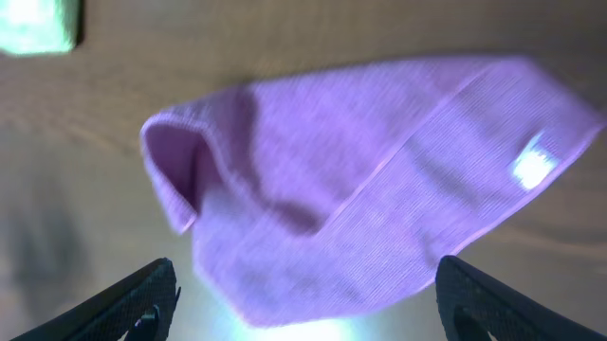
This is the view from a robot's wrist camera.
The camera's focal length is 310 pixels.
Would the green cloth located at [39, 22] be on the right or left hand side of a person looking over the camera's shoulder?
Left
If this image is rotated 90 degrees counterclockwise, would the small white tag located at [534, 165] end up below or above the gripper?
Above
